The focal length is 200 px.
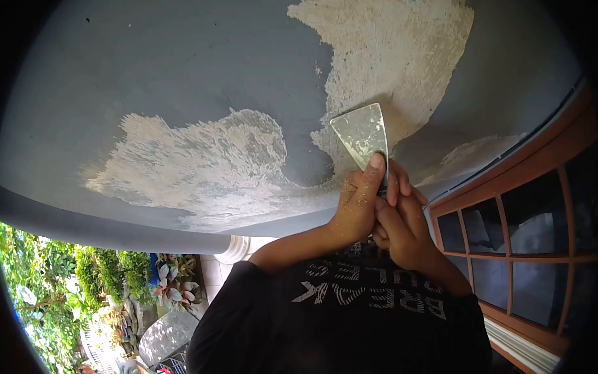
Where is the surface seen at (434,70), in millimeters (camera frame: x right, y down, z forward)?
(135, -119, 141)

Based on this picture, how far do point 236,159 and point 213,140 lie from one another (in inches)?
2.24

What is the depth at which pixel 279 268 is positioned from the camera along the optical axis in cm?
30.7

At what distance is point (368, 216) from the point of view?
0.21 meters

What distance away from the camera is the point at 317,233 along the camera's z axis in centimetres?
26.6

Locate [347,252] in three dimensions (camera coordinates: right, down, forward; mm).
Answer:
(114, 152, 442)

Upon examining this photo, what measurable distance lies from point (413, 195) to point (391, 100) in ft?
0.36

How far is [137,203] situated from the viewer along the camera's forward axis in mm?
306

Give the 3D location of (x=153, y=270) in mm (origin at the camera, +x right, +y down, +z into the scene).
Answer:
(-1422, 796, 1433)

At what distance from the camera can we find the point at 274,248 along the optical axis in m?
0.33

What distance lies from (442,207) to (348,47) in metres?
1.34

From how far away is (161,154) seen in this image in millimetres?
198

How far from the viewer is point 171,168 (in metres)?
0.23

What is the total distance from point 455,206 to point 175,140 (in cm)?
129.8

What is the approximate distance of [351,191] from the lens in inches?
8.60

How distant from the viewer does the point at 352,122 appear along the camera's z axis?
7.69 inches
